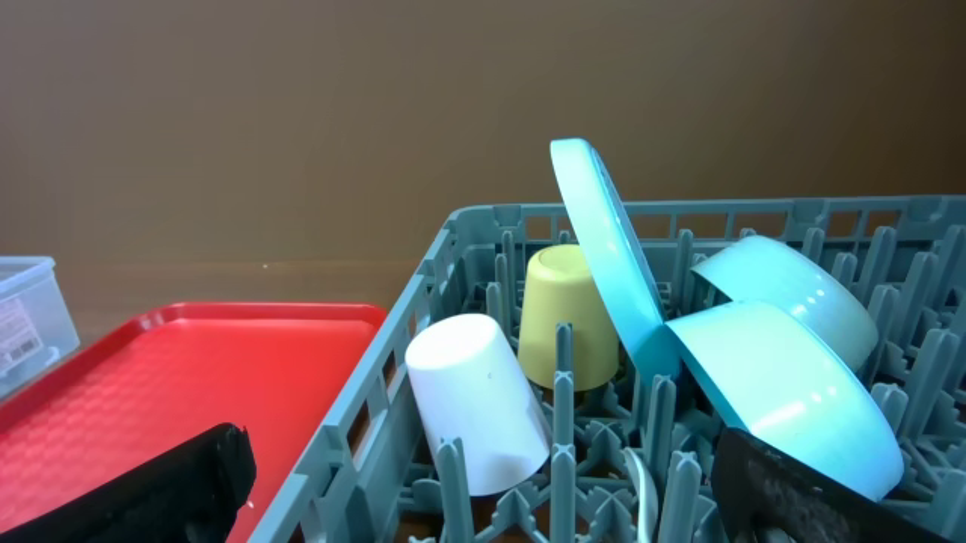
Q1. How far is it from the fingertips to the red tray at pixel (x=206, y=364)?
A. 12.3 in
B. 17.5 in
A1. B

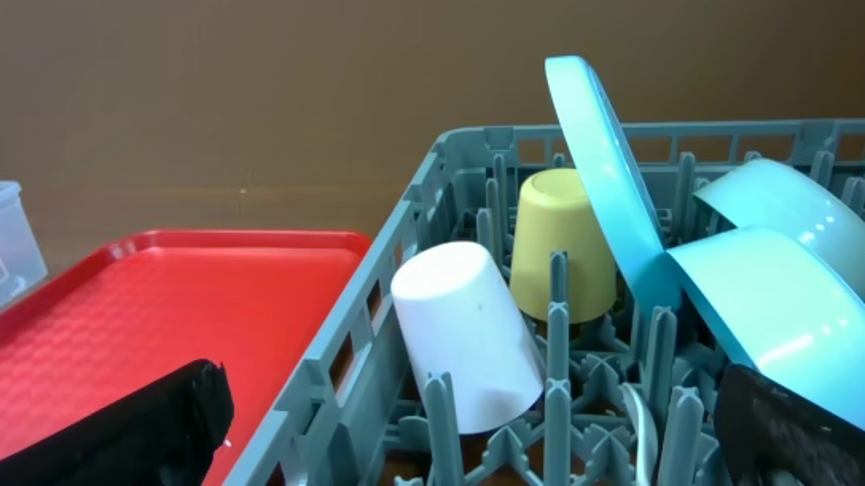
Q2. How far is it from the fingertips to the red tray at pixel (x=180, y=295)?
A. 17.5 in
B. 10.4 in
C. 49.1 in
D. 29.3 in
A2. A

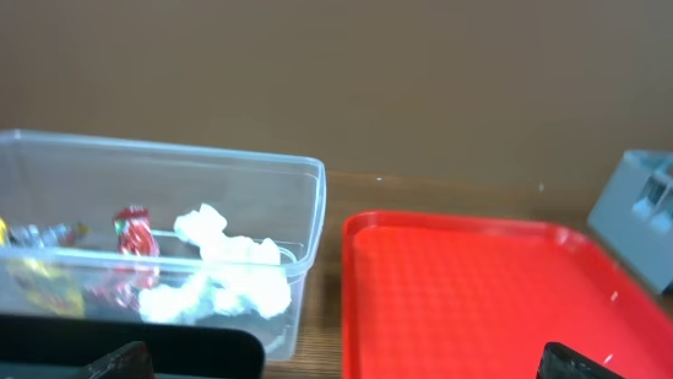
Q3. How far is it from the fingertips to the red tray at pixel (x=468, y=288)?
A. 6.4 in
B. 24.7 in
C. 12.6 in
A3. C

